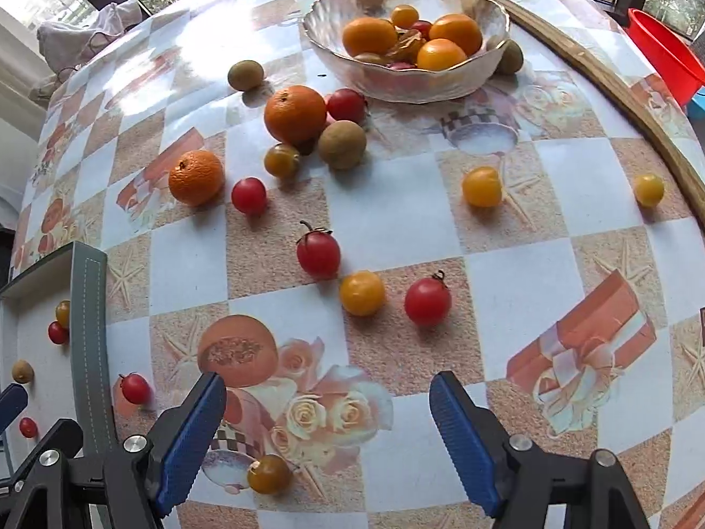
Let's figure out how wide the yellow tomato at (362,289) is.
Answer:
about 2.1 centimetres
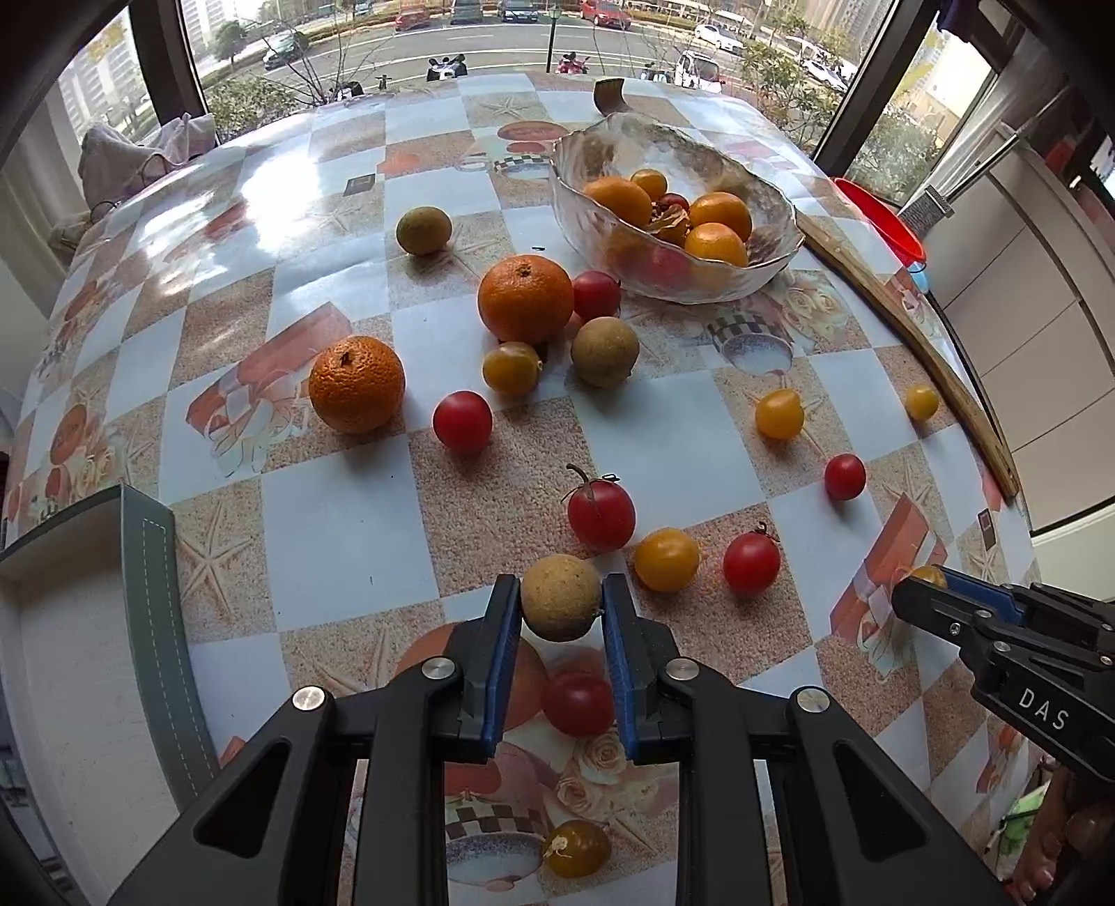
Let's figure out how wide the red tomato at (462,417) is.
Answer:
about 2.1 centimetres
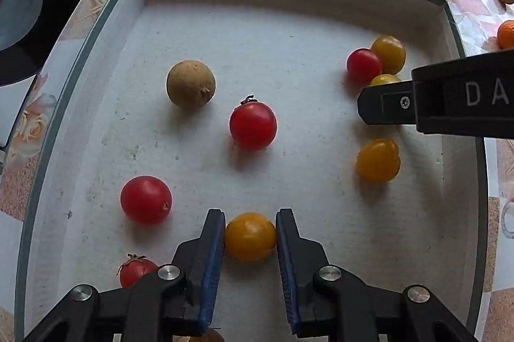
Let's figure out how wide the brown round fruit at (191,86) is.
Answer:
about 2.3 centimetres
